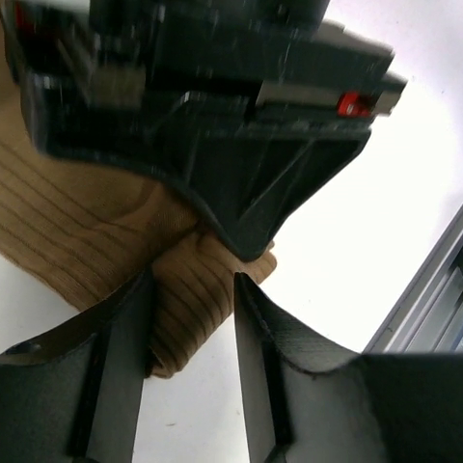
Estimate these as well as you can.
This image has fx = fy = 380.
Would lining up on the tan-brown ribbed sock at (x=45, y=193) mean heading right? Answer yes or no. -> no
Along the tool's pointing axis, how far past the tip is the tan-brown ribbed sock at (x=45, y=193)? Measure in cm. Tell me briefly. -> 2.3 centimetres in the pointing direction.
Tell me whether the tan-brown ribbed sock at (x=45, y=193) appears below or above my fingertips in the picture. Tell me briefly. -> The tan-brown ribbed sock at (x=45, y=193) appears above the fingertips in the picture.
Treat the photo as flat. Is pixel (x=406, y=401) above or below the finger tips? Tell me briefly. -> Pixel (x=406, y=401) appears below the finger tips in the photo.
